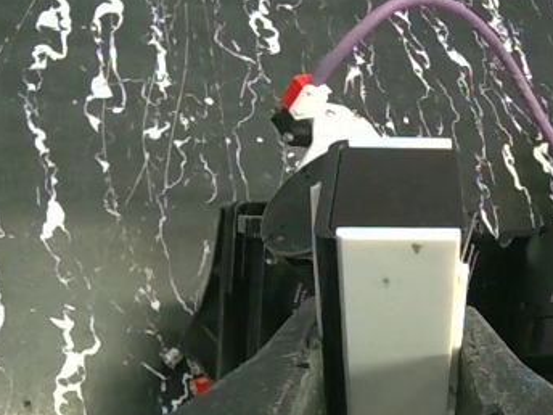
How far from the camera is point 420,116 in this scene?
0.66 metres

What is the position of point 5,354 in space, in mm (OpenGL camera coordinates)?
(-154, -86, -434)

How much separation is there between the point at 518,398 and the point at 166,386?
397 mm

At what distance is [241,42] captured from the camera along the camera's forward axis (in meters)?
0.60

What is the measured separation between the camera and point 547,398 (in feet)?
0.28

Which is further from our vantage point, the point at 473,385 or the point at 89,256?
the point at 89,256

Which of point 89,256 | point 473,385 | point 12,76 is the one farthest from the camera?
point 12,76

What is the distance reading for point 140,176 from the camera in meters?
0.52

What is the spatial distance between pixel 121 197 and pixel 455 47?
399 mm

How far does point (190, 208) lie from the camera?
1.706 ft

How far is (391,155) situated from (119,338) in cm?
37.7

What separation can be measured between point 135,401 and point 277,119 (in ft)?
0.66

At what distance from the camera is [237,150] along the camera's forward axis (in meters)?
0.56

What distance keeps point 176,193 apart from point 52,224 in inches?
3.39

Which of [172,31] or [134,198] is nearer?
[134,198]

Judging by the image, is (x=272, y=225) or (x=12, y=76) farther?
(x=12, y=76)

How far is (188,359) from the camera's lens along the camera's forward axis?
18.13 inches

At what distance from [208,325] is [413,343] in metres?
0.32

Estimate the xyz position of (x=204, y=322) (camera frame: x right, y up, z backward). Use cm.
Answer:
(-4.1, -6.9, -42.9)

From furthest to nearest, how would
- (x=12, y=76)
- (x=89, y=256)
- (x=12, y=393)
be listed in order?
(x=12, y=76)
(x=89, y=256)
(x=12, y=393)

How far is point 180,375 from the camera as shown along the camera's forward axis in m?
0.47

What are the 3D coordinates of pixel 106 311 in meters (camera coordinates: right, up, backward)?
(-0.105, -0.067, -0.467)

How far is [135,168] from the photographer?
0.52m
